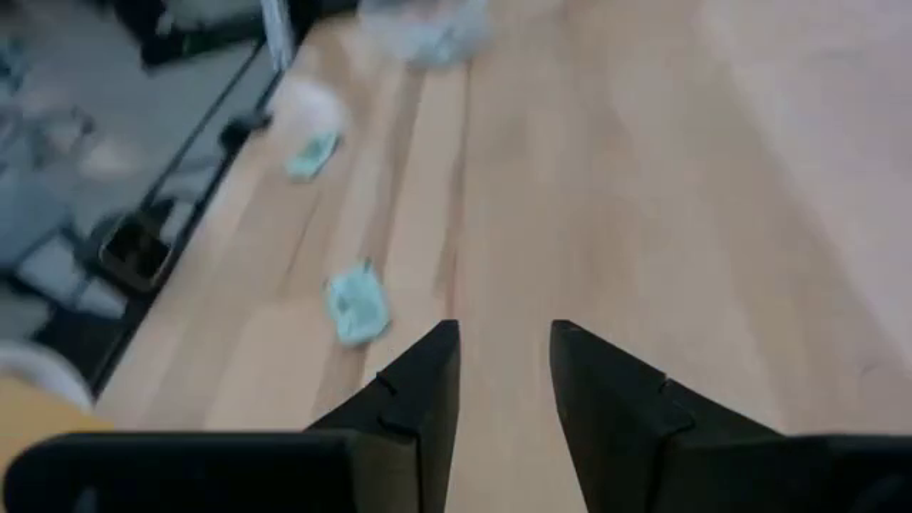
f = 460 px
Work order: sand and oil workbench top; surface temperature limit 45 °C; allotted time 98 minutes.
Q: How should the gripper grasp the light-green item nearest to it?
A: Gently, by its opposite edges
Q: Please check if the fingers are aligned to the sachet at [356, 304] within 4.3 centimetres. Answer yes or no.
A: No
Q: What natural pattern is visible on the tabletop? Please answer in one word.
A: Grain
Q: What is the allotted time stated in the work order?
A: The allotted time is 98 minutes.
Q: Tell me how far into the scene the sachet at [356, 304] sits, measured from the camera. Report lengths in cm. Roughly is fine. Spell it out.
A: Twenty-eight centimetres
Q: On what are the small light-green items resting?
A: On the wooden surface
